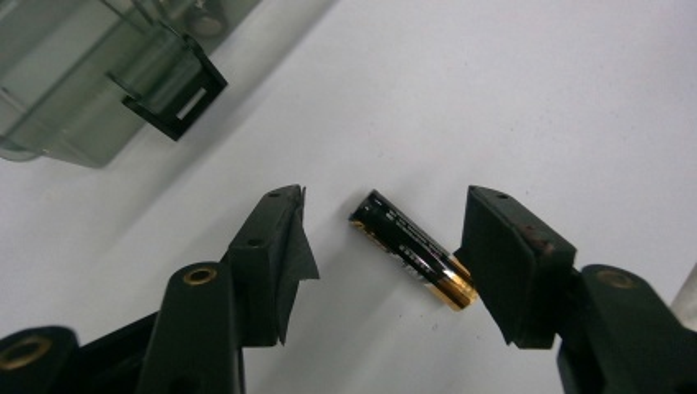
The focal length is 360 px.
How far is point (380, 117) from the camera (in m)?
0.133
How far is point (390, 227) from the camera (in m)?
0.116
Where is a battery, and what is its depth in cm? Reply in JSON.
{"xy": [378, 219], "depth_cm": 11.7}
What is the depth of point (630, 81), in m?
0.146
